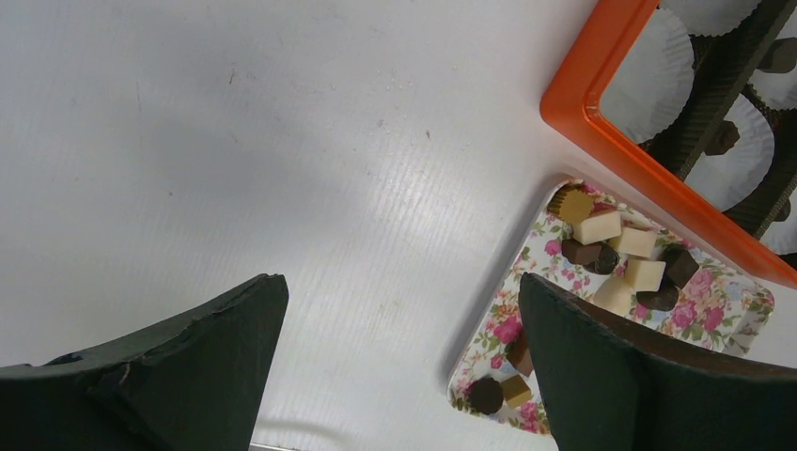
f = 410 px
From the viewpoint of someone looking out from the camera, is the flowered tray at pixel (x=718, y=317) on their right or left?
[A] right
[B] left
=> [A] right
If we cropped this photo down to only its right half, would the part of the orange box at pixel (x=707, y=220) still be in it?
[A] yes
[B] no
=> [A] yes
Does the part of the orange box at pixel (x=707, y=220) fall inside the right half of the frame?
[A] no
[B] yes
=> [B] yes
